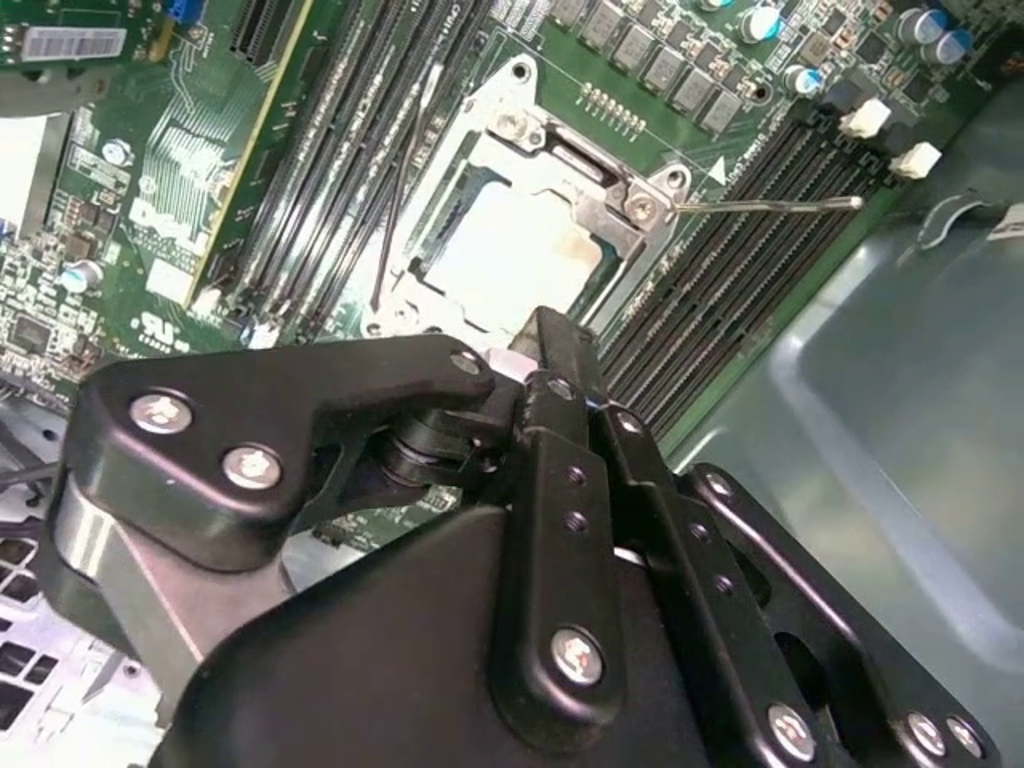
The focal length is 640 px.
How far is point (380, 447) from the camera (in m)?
0.108
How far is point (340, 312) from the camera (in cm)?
21.9
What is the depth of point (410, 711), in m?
0.057
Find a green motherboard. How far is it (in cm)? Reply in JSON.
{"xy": [506, 151], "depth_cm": 18.8}
